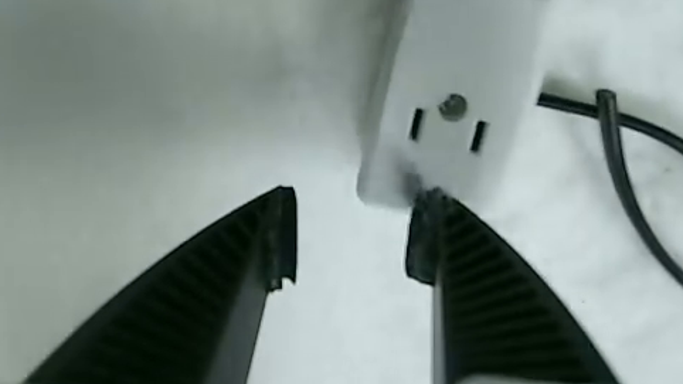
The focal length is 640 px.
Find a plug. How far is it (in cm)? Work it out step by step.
Position in the image: (458, 81)
Endpoints: (383, 56), (536, 97)
Size in the image = √((536 - 383)² + (97 - 56)²) = 158 px
Physical size ≈ 3.0 cm
Distance from the camera = focal length · physical size / size in the image = 640 · 3.0 / 158 = 12.2 cm
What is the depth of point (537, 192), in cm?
15.2
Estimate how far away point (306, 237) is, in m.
0.15
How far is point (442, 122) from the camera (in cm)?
12.4
